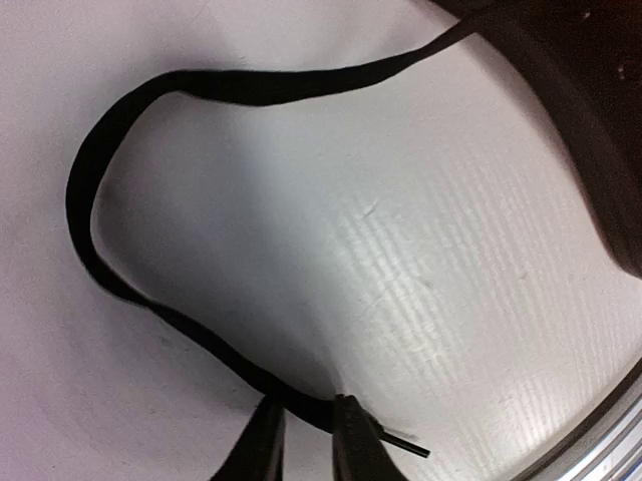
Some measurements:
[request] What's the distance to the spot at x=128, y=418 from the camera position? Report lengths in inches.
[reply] About 3.6 in.
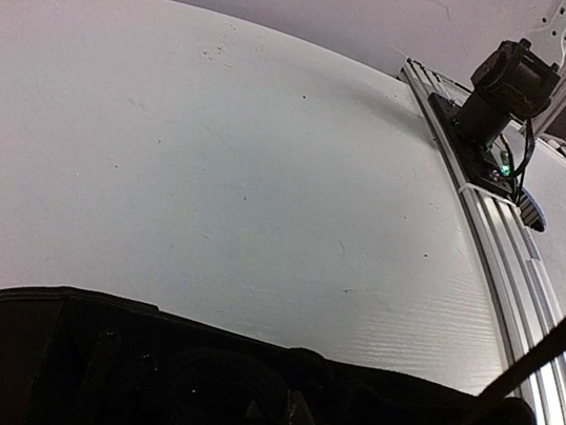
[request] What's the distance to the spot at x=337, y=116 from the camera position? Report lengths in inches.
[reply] About 14.3 in.
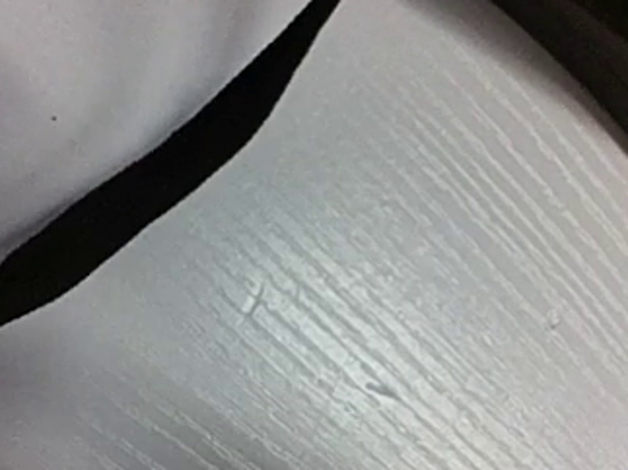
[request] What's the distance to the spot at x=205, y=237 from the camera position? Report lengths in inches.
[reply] About 4.0 in.
